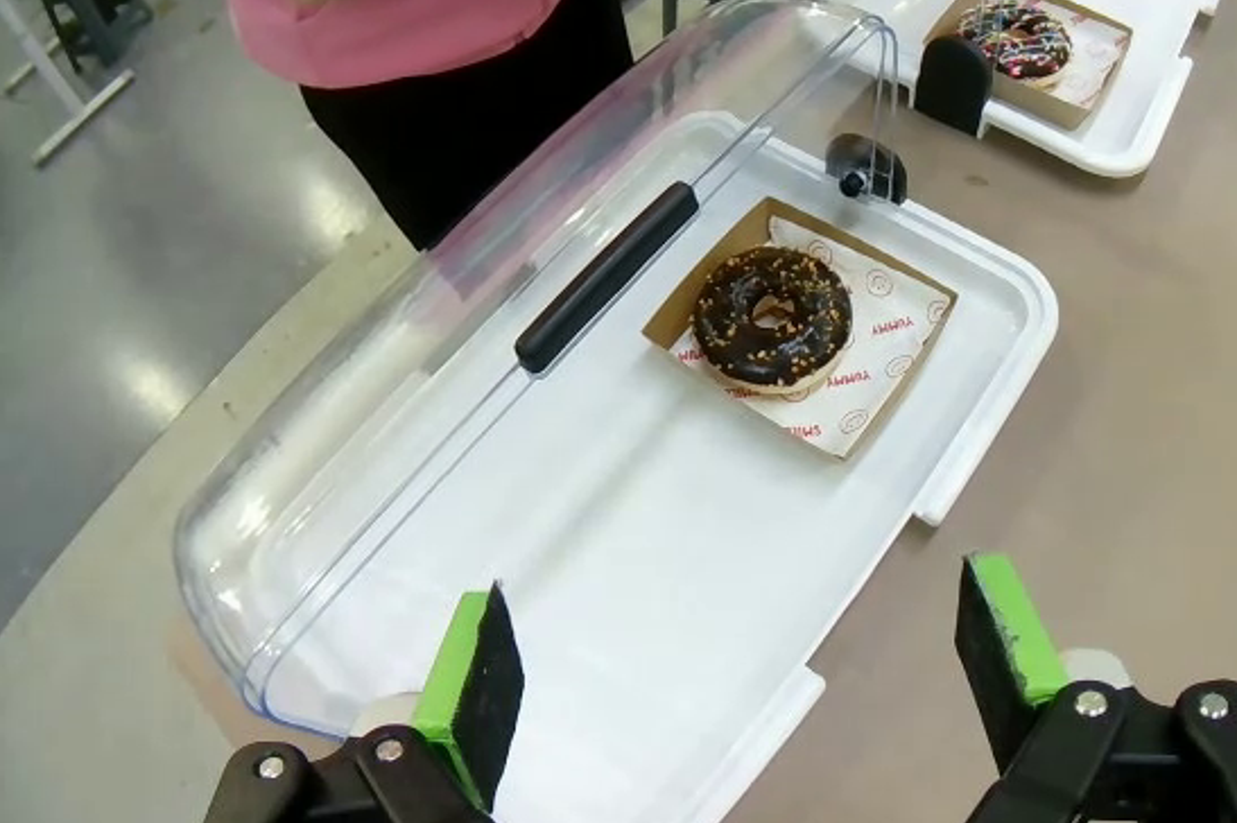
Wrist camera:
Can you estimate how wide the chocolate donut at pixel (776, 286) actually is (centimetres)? I'd estimate 9.2 centimetres.
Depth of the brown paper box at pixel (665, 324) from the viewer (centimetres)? I'd say 48.3 centimetres.
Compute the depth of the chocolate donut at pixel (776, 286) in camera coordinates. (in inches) Its depth is about 19.2 inches.
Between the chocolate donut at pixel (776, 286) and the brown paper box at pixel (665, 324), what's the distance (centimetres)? That's roughly 7.0 centimetres.
